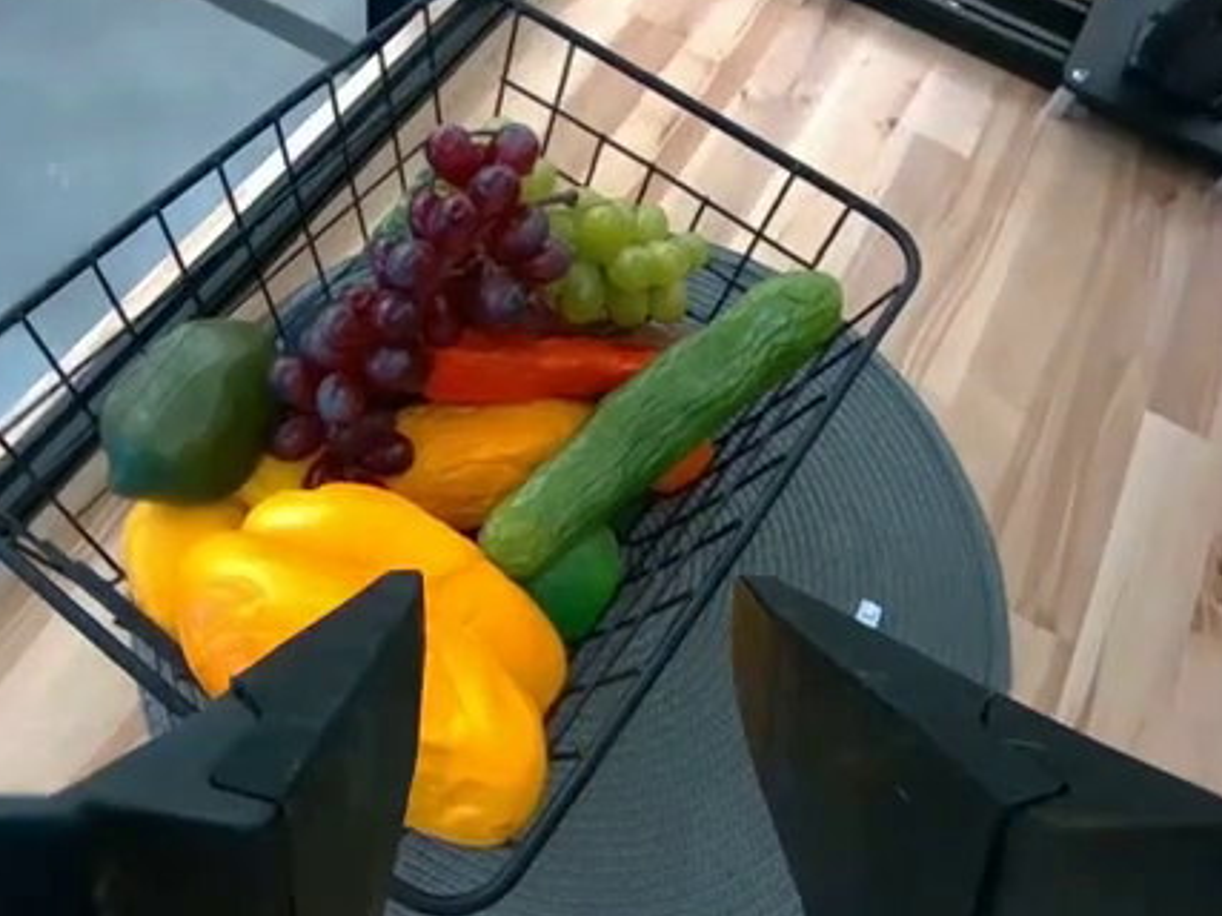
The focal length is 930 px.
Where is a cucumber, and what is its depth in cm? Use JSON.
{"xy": [711, 376], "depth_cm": 32.7}
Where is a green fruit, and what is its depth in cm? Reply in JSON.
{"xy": [190, 405], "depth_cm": 32.2}
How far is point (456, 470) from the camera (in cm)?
34.5
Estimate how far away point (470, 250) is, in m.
0.320
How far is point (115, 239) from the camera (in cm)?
30.6
